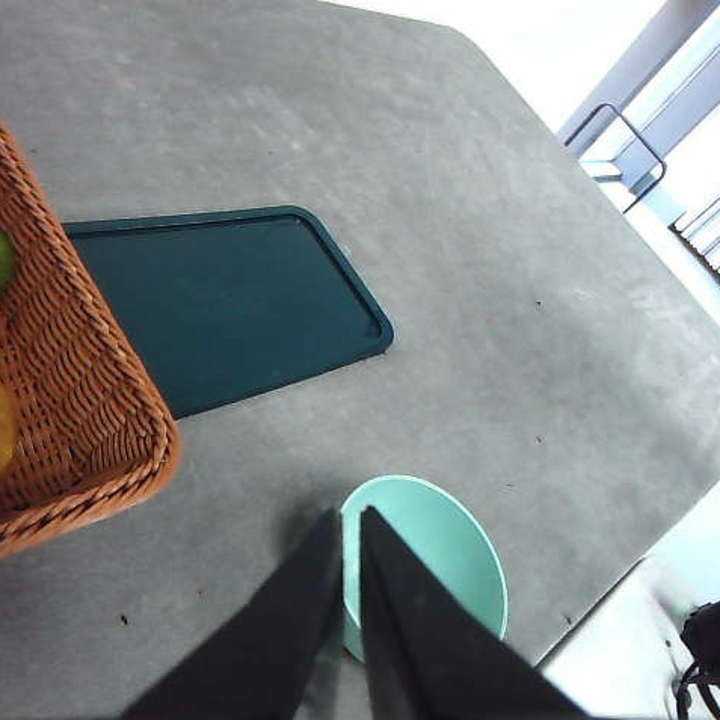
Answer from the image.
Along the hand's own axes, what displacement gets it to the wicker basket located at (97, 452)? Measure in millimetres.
Left 140 mm; down 105 mm; forward 228 mm.

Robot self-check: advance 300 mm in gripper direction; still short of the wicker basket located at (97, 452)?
No.

